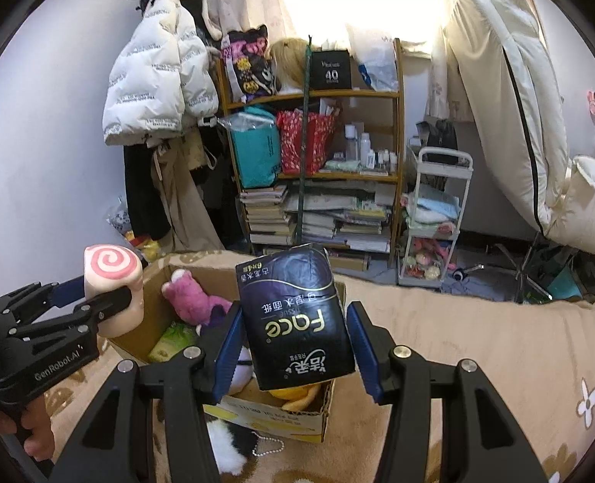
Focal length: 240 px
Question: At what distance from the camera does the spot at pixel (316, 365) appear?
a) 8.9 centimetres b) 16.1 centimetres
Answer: a

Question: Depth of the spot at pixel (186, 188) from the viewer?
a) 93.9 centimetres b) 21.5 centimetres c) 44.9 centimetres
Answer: a

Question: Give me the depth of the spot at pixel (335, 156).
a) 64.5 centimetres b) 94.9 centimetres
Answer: b

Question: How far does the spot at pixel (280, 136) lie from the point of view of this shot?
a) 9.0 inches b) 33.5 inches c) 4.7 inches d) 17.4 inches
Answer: b

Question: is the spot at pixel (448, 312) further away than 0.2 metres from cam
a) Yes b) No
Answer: a

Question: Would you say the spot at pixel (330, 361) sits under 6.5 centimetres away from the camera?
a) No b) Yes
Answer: a

